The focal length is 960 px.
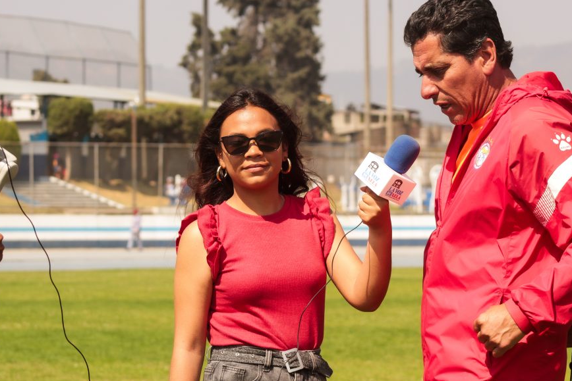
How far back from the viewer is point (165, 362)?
9.50 meters

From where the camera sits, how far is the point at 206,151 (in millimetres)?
3710

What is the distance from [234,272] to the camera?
10.9 ft

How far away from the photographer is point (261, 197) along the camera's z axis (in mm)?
3517

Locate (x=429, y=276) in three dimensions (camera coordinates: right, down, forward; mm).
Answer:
(459, 277, 3083)

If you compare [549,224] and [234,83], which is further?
[234,83]

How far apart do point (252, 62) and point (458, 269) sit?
72.4 m

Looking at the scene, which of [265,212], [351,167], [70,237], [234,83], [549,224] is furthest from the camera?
[234,83]

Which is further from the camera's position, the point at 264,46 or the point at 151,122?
the point at 264,46

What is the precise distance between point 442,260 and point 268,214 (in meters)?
0.76

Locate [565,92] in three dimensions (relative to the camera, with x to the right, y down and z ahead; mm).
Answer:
(875, -308, 3031)

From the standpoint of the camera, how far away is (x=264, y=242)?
11.1 feet

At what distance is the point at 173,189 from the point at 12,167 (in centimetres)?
3137

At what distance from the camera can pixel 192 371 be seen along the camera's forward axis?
3.34 metres

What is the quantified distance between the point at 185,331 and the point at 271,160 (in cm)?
69

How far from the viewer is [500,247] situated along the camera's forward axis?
291 cm

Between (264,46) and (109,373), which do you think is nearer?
(109,373)

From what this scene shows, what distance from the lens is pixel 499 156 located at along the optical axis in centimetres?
288

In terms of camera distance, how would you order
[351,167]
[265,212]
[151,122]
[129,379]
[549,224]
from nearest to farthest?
[549,224] < [265,212] < [129,379] < [351,167] < [151,122]

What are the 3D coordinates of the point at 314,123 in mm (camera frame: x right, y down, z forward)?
(2174, -5099, 73103)

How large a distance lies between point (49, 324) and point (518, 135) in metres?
10.1

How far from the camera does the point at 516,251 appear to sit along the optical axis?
2.89 m

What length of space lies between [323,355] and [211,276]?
6.56 metres
